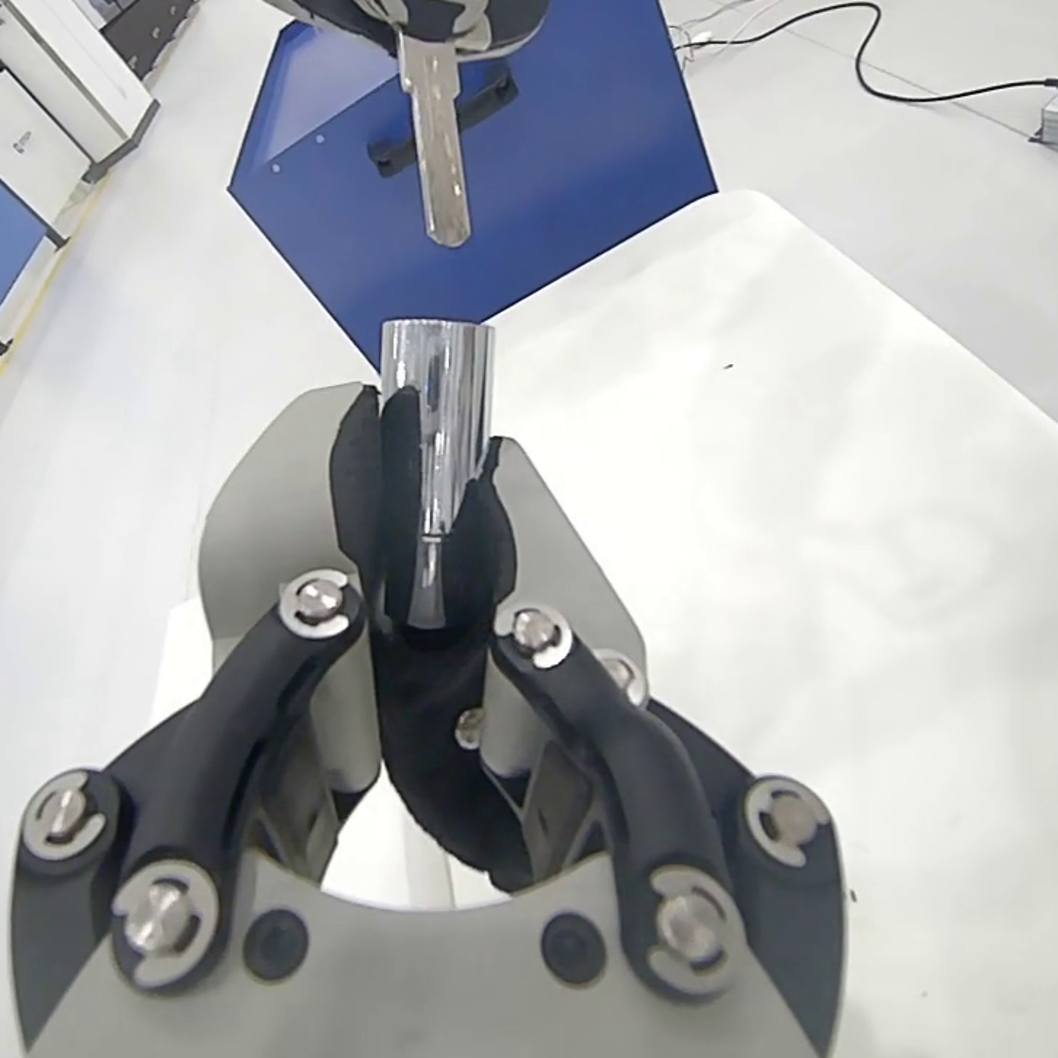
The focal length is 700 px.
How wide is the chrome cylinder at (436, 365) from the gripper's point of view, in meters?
0.016 m
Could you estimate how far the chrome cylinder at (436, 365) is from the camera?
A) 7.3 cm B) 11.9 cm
B
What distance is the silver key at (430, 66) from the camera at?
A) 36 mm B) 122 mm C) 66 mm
B
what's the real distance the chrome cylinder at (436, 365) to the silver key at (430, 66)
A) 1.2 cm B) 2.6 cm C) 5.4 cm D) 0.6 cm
C
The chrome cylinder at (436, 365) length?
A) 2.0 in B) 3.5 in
A
